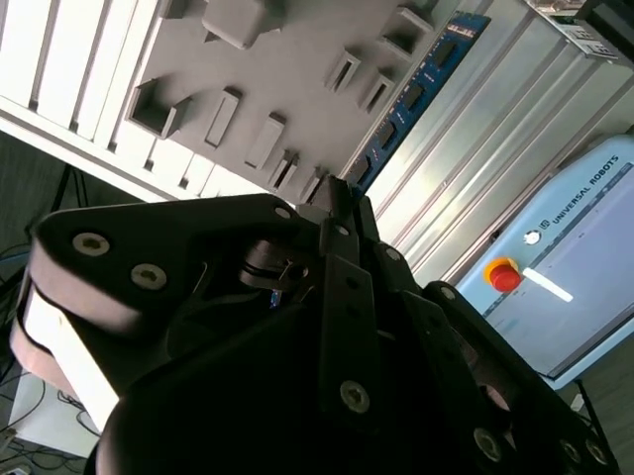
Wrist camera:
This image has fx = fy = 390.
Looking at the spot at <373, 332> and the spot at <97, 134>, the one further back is the spot at <97, 134>.
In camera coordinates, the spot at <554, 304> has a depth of 0.453 m.
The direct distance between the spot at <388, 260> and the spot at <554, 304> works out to 0.419 m.
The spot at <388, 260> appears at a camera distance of 0.127 m.
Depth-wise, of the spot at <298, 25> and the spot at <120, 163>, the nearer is the spot at <298, 25>.
